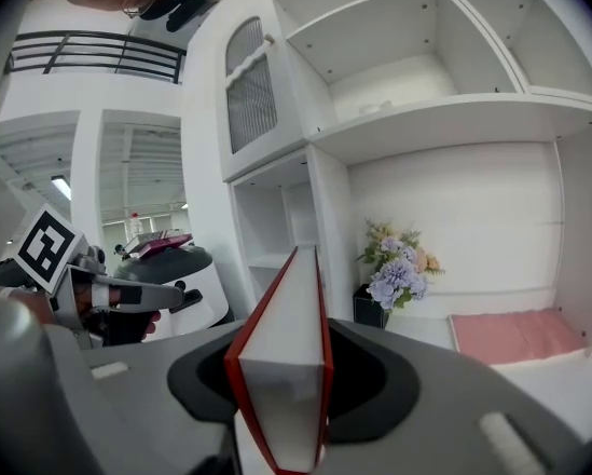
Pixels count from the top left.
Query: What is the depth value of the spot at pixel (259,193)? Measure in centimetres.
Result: 52.7 centimetres
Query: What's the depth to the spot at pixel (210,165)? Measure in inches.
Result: 36.5 inches
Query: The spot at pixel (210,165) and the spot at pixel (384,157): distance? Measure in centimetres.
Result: 97.5 centimetres
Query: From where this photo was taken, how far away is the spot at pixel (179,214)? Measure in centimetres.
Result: 405.1 centimetres
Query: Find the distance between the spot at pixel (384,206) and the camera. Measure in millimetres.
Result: 439 millimetres
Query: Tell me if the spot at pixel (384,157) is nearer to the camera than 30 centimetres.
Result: no
